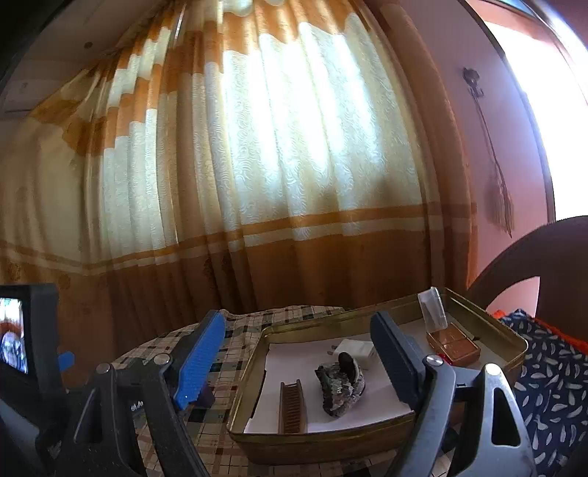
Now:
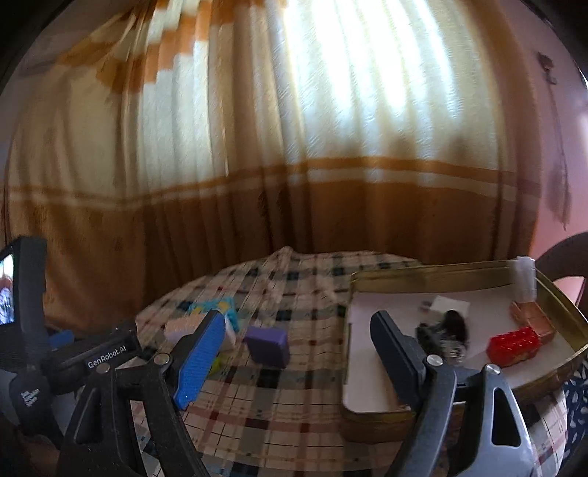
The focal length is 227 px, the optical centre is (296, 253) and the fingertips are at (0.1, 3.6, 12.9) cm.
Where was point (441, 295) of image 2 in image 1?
[349, 338]
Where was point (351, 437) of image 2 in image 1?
[254, 460]
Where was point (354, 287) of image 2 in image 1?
[267, 340]
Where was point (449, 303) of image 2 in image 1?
[352, 345]
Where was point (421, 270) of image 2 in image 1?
[337, 317]
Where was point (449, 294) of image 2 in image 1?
[358, 335]
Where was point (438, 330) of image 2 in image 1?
[332, 370]
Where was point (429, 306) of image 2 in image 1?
[334, 349]
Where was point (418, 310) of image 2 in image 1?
[327, 353]
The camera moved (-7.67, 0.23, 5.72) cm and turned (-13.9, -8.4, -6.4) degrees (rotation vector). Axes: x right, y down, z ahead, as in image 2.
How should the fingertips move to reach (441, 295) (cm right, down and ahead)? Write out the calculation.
Same point in image 1: (349, 338)
Lens distortion: too large to triangulate
Depth by eye ≈ 26.1 cm
Right of the camera ≈ 19.9 cm
Down from the camera ≈ 5.7 cm
From the fingertips = (right, down, depth) − fingertips = (19.9, 5.7, 26.1) − (0.1, 3.6, 12.9) = (19.8, 2.1, 13.2) cm
If I closed now, would that point be between the fingertips? no
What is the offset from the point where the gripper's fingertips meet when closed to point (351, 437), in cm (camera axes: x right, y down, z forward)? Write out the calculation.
Same point in image 1: (254, 460)
Lens distortion: too large to triangulate
Depth by eye ≈ 12.3 cm
Right of the camera ≈ 4.1 cm
Down from the camera ≈ 13.8 cm
From the fingertips = (right, down, depth) − fingertips = (4.1, 13.8, 12.3) − (0.1, 3.6, 12.9) = (4.0, 10.2, -0.6) cm
If I closed now, would that point be between the fingertips? no
